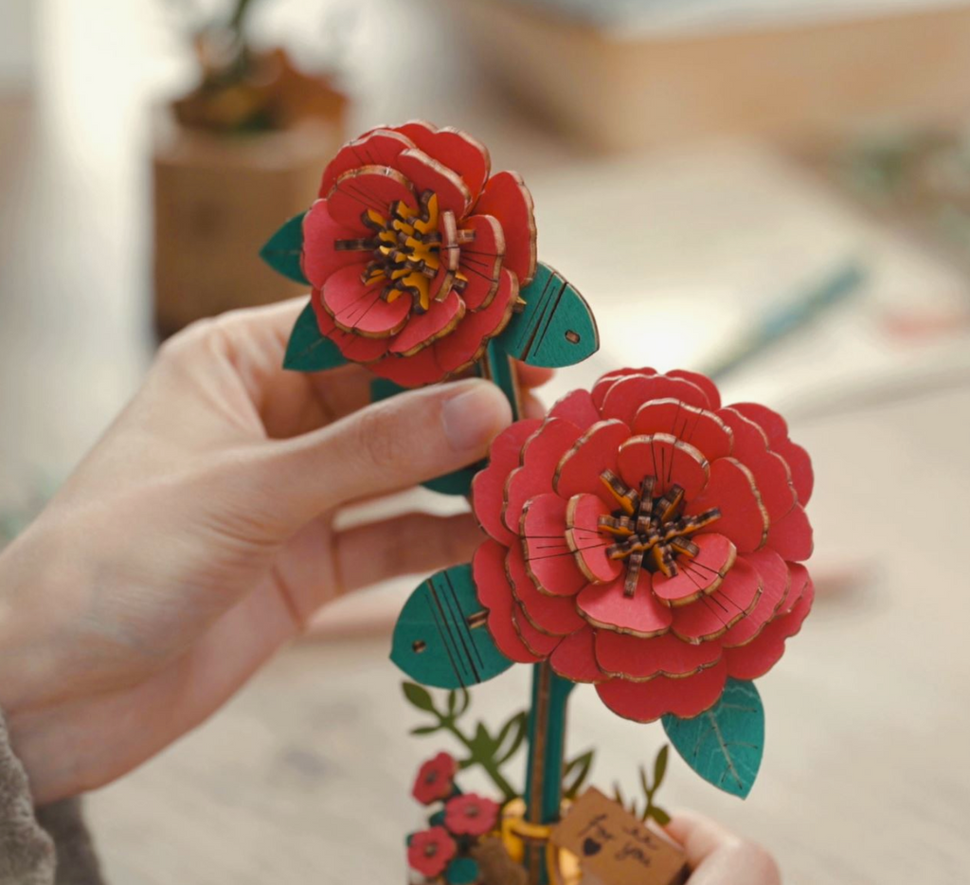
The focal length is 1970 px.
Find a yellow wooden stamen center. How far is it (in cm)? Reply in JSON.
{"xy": [411, 250], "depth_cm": 41.2}
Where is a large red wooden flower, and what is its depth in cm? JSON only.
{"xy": [645, 540], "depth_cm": 40.9}
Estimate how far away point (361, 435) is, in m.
0.44
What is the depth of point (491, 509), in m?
0.41
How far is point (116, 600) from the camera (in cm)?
46.0
